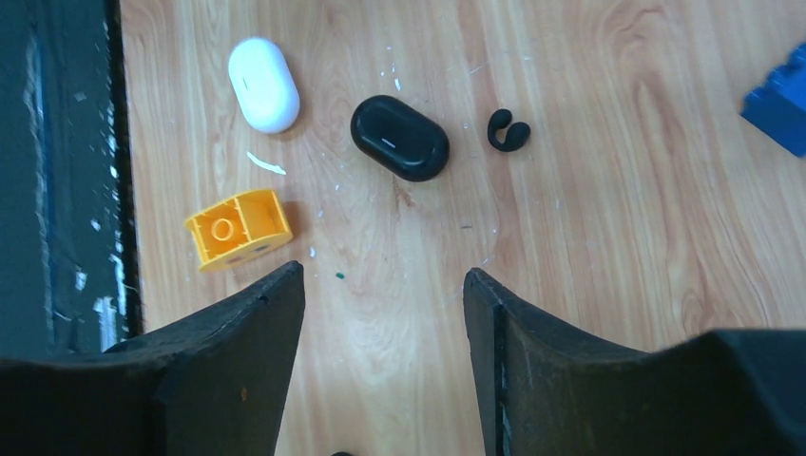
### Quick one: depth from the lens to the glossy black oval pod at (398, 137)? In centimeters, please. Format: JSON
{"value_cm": 24.4}

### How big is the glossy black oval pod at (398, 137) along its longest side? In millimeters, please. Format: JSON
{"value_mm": 65}

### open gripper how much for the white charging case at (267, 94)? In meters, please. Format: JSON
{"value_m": 0.038}

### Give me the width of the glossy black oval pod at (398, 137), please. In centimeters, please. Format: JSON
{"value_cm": 3.9}

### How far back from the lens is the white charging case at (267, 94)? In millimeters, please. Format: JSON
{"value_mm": 264}

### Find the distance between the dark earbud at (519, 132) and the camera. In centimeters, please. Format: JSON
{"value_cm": 24.1}

